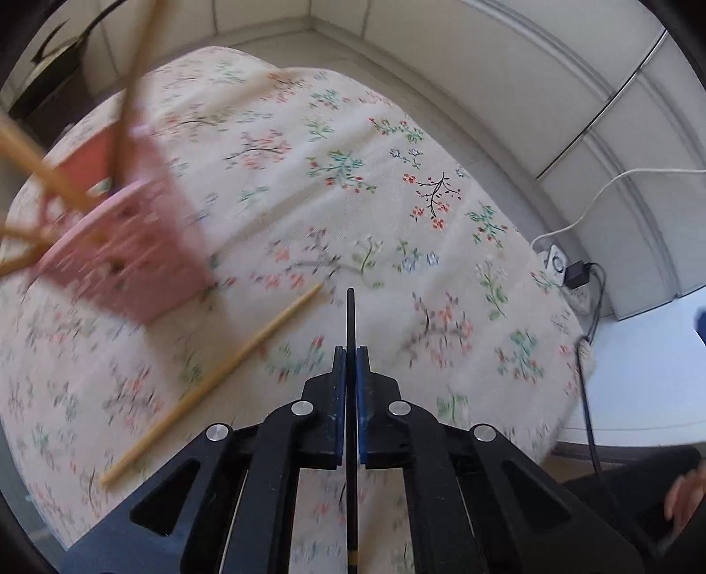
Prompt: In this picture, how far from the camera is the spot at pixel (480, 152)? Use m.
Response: 0.625 m

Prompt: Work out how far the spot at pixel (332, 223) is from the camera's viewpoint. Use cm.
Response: 18.3 cm

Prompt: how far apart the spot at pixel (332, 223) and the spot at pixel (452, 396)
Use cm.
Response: 14.2 cm

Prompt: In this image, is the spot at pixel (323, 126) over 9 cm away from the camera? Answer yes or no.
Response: yes

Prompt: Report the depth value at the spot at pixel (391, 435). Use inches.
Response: 2.7 in

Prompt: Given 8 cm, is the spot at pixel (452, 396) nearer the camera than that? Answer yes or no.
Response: no

